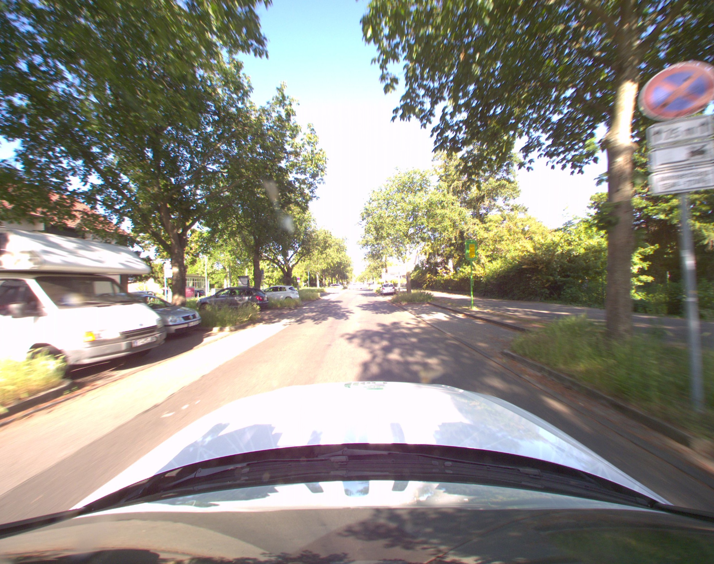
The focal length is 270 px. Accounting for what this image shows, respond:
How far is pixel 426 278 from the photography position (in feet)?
122

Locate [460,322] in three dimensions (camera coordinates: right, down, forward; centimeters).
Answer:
(371, 156, 1008)

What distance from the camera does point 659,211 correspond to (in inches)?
517

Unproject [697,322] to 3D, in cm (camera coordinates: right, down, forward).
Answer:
(865, 107, 690)

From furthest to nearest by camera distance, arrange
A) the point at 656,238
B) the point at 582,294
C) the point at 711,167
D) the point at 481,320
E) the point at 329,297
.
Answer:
the point at 329,297 → the point at 656,238 → the point at 582,294 → the point at 481,320 → the point at 711,167

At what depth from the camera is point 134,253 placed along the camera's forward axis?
6.58m

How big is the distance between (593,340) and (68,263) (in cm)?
917

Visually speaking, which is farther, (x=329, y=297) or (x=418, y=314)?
(x=329, y=297)

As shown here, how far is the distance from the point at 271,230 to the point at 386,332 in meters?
10.3

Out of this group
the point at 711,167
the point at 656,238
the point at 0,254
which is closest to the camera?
the point at 711,167

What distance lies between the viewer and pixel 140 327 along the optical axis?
545cm

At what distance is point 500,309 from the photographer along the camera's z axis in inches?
462

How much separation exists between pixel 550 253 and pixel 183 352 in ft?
53.2

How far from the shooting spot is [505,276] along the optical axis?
17.2 metres

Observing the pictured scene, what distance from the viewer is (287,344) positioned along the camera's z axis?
22.8ft

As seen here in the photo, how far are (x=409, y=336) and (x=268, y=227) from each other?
1104 centimetres

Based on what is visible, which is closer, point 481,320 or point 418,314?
point 481,320

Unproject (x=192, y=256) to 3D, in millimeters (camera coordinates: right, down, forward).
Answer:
(-7501, -1058, 11850)

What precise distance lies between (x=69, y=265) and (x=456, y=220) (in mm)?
21085

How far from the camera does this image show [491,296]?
18811mm

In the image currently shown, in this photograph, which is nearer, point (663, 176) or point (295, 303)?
point (663, 176)

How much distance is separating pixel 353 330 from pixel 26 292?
6.95 meters

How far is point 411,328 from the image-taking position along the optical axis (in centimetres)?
915
